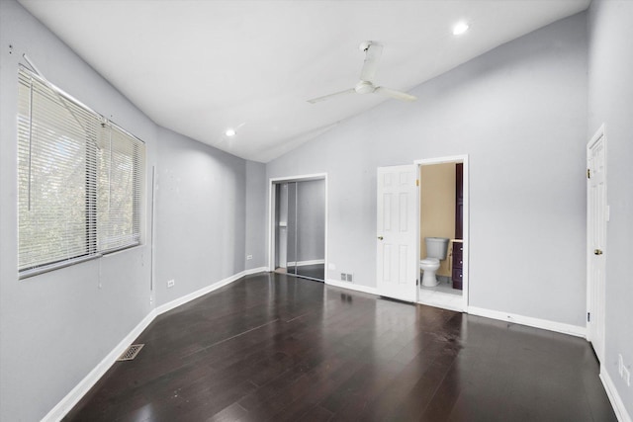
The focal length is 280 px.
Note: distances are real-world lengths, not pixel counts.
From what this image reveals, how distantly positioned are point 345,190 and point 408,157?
123 centimetres

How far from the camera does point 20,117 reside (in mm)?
1590

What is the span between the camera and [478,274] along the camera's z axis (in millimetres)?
3719

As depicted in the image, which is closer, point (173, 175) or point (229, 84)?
point (229, 84)

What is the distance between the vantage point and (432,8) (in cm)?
262

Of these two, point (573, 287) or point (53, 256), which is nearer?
point (53, 256)

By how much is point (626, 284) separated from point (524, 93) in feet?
8.53

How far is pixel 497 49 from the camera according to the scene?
3615mm

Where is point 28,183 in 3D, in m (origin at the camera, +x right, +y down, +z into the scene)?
(-1.68, -0.16, 1.63)

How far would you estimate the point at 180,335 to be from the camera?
10.1 ft

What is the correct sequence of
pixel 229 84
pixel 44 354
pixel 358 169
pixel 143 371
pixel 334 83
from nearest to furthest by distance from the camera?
1. pixel 44 354
2. pixel 143 371
3. pixel 229 84
4. pixel 334 83
5. pixel 358 169

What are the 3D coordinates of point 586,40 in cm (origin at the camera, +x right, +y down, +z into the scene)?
(296, -188, 308)

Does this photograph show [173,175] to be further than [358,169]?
No

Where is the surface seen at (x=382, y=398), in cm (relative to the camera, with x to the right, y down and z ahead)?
(48, 136, 203)

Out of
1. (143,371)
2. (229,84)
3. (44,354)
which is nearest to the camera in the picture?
(44,354)

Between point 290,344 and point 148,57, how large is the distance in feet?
9.52

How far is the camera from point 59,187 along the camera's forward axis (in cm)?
190

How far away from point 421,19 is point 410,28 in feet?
0.41

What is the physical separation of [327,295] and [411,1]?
12.7ft

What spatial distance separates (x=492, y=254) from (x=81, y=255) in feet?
14.3

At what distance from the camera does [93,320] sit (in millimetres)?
2295

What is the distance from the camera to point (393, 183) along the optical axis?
4453 mm

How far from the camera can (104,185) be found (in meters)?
2.49
